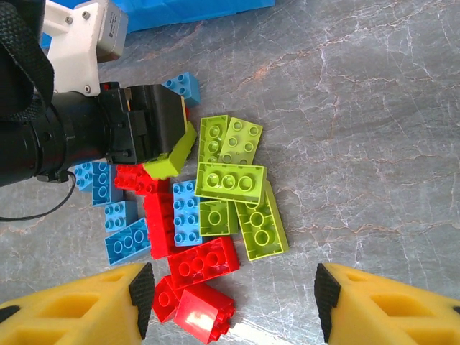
Along where the gripper points, the separation between its tips and the green brick located at (261, 224) is 12.8cm.
For alignment with the green brick located at (261, 224), the direction of travel is right.
To aim the arm at the blue brick located at (185, 85), jog it 5.2cm left and 2.1cm up.
Measured at the fingertips, my distance to the studs-up lime brick located at (243, 133) is 19.0cm.
Along where the gripper points, the separation between its tips and the blue brick located at (185, 85) is 24.8cm.
